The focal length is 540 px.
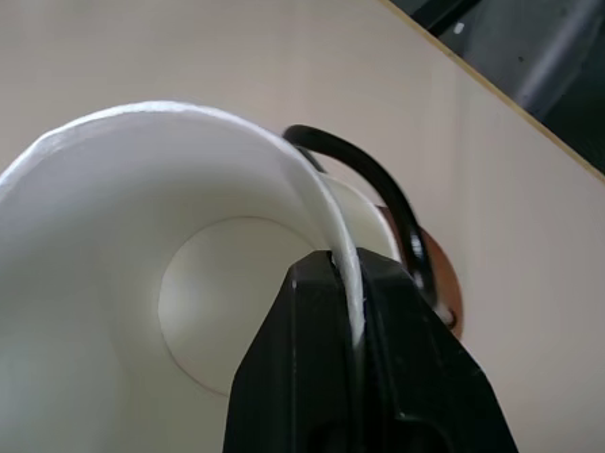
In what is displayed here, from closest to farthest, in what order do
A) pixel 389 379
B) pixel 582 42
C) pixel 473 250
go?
pixel 389 379
pixel 473 250
pixel 582 42

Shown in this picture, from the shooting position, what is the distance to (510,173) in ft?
0.828

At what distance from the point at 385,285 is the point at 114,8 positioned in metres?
0.333

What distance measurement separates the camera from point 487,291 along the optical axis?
24.4 centimetres

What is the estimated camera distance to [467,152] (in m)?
0.260

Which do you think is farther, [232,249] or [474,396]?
[232,249]

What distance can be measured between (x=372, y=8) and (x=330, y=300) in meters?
0.255

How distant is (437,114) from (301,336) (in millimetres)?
224

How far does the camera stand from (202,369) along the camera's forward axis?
15.0cm

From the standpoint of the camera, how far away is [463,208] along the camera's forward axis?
0.837 feet

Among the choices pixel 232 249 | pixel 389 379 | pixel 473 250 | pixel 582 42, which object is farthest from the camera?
pixel 582 42

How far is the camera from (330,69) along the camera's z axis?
0.948 feet

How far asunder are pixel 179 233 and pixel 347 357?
0.089 m

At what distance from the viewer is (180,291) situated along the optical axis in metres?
0.152

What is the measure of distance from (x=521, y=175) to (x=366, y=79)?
0.092 meters

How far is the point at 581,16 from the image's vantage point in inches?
18.09

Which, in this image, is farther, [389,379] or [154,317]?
[154,317]

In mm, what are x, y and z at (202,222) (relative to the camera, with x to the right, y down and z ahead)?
(-28, -1, 146)

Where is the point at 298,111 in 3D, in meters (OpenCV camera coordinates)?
(-0.002, -0.062, 0.289)

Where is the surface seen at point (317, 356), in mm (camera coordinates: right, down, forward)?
(2, 16, 64)

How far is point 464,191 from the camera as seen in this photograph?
0.842 feet

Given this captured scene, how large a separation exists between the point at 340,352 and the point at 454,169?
211mm
